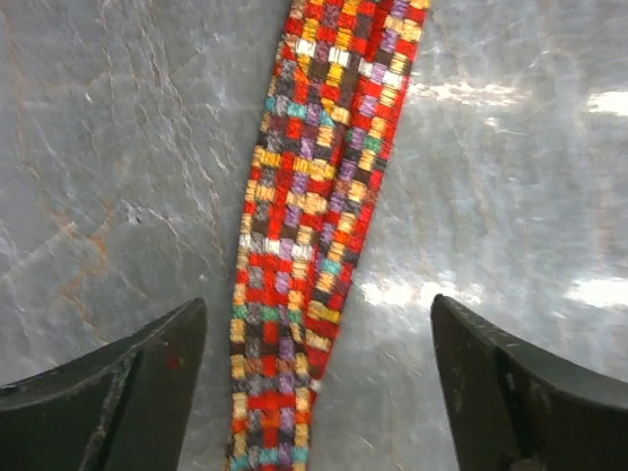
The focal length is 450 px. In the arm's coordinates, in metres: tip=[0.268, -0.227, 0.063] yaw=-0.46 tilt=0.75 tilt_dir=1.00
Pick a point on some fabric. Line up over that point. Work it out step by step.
Fabric: pixel (348, 45)
Where the gripper would land: (309, 283)
Error right in the image ≈ 0.017 m
Error up in the image ≈ 0.098 m
Image right, in the arm's axes = (cos(yaw), sin(yaw)) = (cos(-0.46), sin(-0.46)) = (0.896, -0.444)
Image up, in the arm's axes = (-sin(yaw), cos(yaw)) = (0.444, 0.896)
Move = error right × image right + error up × image up = 0.017 × (0.896, -0.444) + 0.098 × (0.444, 0.896) = (0.059, 0.080) m
New position = tip + move = (0.268, -0.227) + (0.059, 0.080) = (0.327, -0.147) m
Distance to move = √(0.059² + 0.080²) = 0.099 m
Lined up before the move (within 0.02 m)? 0.099 ≥ 0.02, so no
